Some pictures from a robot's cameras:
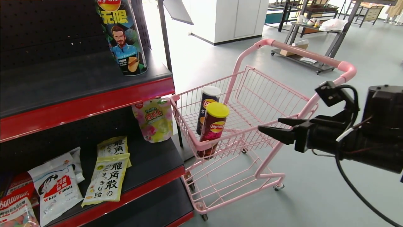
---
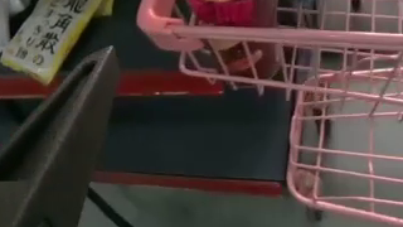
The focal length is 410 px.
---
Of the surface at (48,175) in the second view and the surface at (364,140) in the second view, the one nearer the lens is the surface at (48,175) in the second view.
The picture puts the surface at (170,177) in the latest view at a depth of 95 centimetres.
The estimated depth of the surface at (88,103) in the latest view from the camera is 10 centimetres.
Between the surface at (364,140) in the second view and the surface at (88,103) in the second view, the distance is 91 centimetres.
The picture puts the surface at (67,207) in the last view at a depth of 9 centimetres.
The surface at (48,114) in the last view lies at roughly 10 centimetres from the camera.
